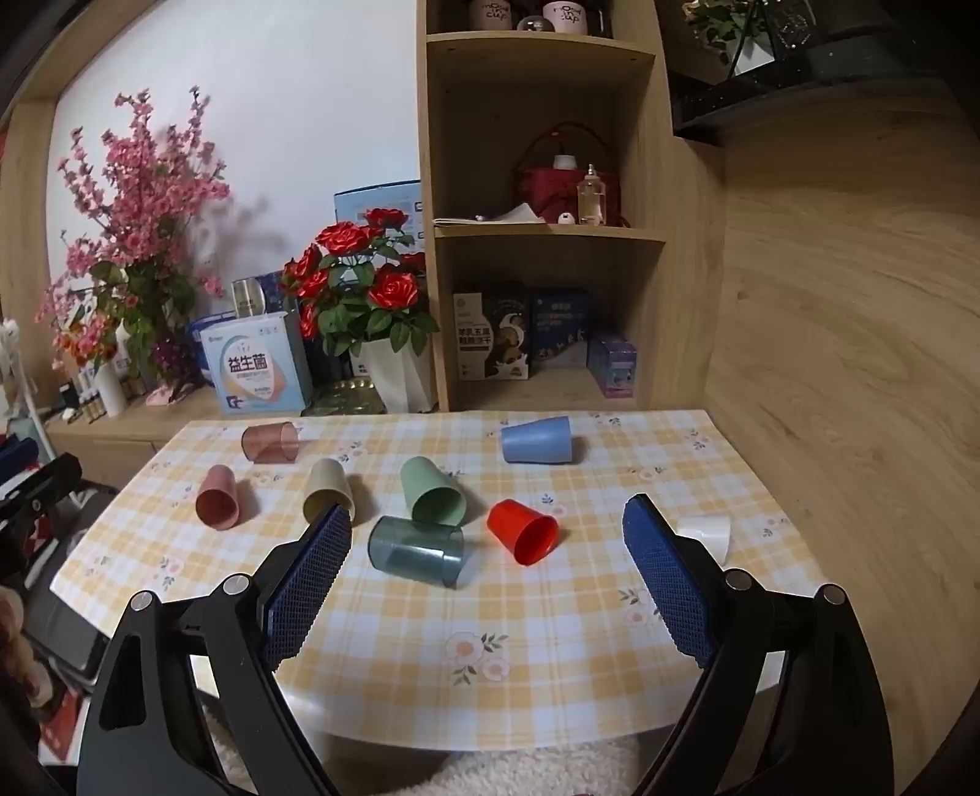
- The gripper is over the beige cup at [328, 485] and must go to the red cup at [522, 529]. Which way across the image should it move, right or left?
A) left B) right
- B
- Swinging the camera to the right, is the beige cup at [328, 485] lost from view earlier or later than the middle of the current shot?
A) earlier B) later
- A
